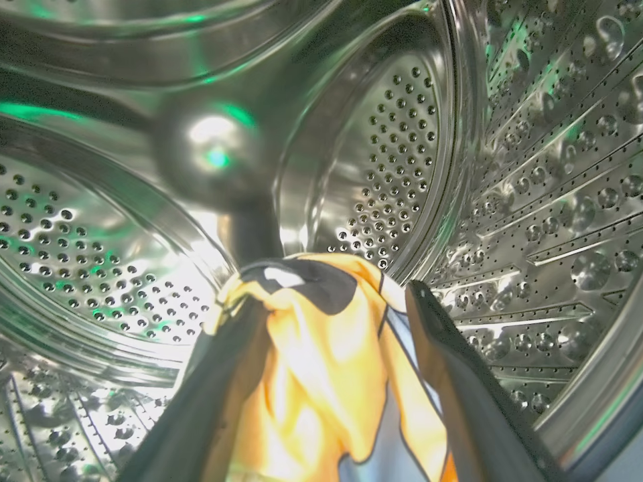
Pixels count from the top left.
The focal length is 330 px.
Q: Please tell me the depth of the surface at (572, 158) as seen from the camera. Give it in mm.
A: 218
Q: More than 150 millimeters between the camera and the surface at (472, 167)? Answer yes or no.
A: Yes
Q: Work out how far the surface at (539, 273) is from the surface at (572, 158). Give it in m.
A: 0.088
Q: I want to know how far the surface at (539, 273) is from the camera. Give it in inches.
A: 9.5
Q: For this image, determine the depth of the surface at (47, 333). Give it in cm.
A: 34.0
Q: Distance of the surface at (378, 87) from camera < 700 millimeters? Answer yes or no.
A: Yes
